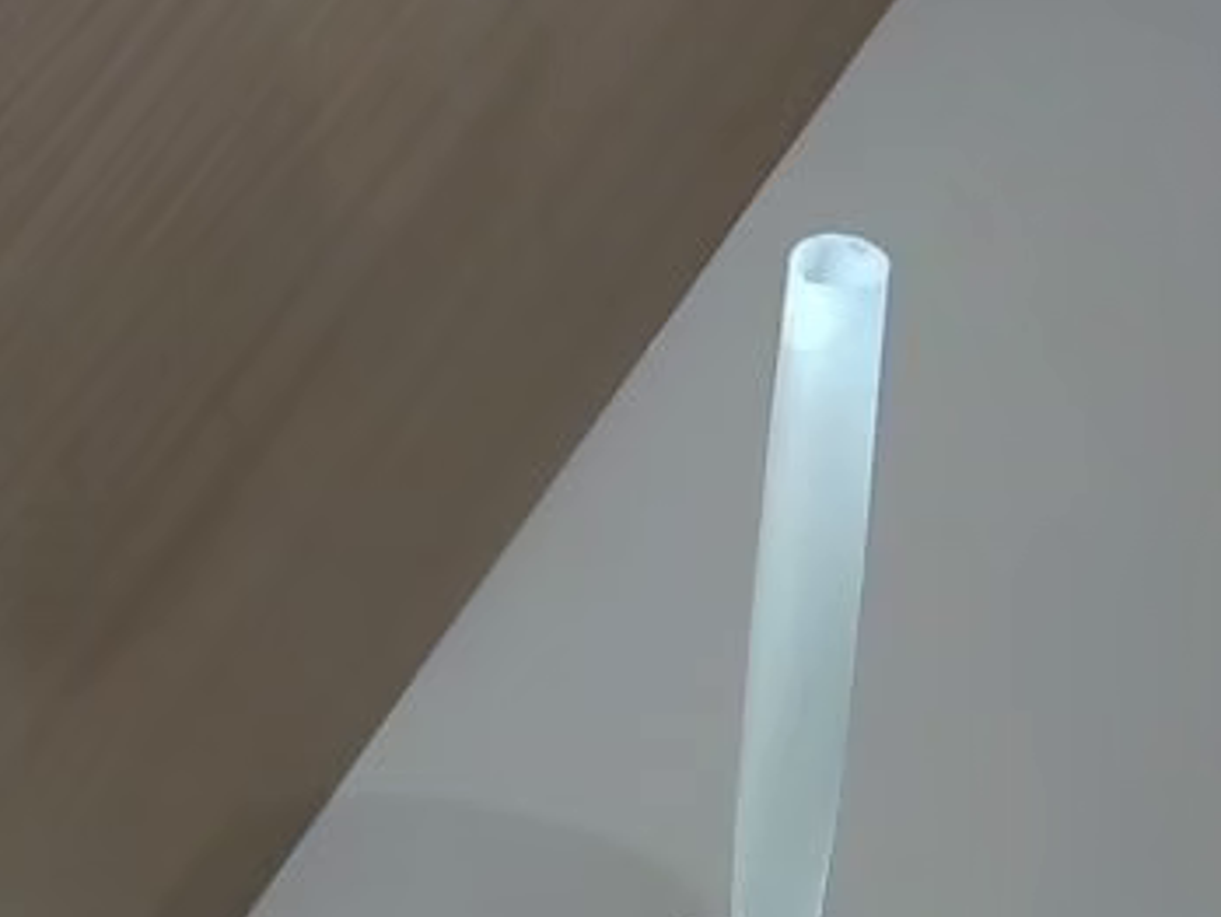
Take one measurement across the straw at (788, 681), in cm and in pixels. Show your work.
True size ≈ 1.2 cm
Edge pixels: (747, 678), (852, 688)
Size in the image = √((852 − 747)² + (688 − 678)²) = 105 px
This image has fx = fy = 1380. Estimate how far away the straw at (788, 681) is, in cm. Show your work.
Depth = focal length × true size ÷ size in the image = 1380 × 1.2 ÷ 105 = 15.8 cm
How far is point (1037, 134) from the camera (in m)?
0.76
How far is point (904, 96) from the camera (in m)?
0.78
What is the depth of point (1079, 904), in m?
0.69
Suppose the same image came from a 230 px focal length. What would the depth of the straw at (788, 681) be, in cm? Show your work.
Depth = focal length × true size ÷ size in the image = 230 × 1.2 ÷ 105 = 2.6 cm
